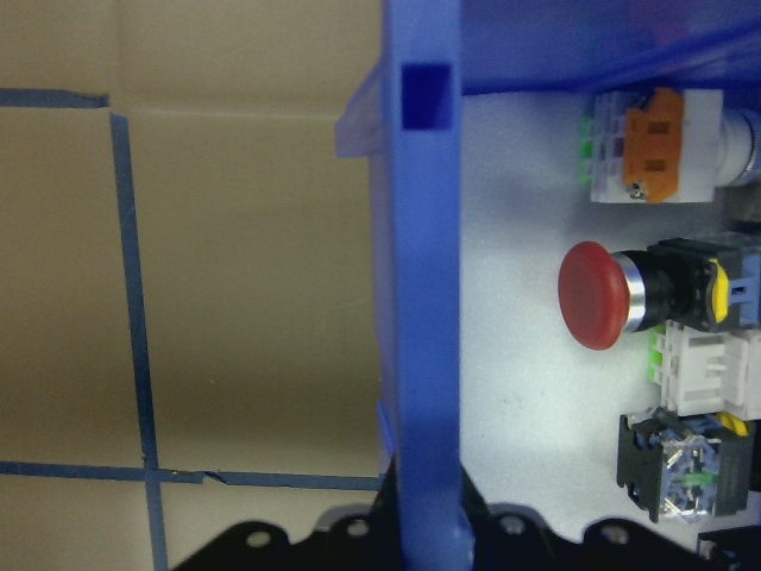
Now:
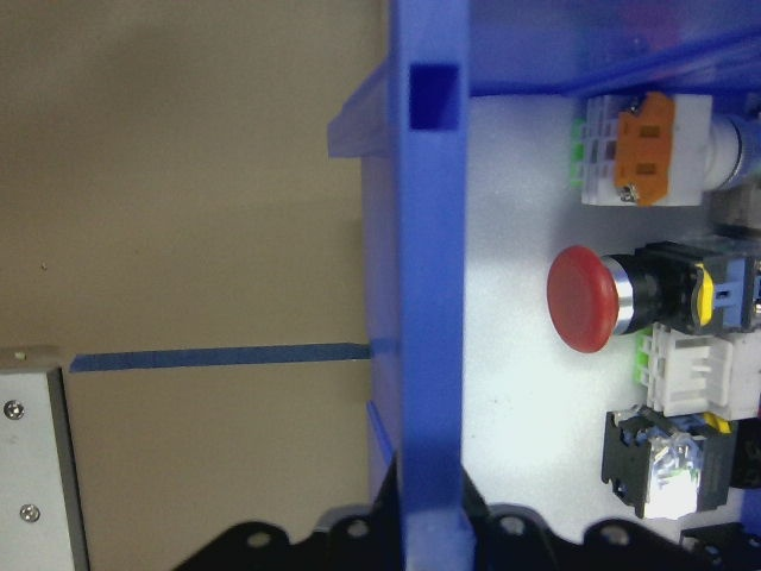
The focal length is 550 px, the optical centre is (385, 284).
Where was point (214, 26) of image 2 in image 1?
out of view
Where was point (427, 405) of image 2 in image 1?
moved
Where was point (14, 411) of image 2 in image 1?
out of view
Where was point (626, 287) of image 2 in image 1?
moved
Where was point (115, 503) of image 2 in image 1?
out of view
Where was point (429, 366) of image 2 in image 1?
moved
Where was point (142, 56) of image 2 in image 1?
out of view
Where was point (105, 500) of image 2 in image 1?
out of view
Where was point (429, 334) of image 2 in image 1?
moved
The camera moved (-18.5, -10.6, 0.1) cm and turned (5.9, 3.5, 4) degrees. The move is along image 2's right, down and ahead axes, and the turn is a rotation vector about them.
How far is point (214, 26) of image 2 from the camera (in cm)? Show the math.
In image 1: out of view, so can't triangulate
Estimated depth ≈ 27.8 cm
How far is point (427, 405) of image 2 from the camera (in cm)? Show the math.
In image 1: it moved, so can't triangulate
Estimated depth ≈ 9.7 cm
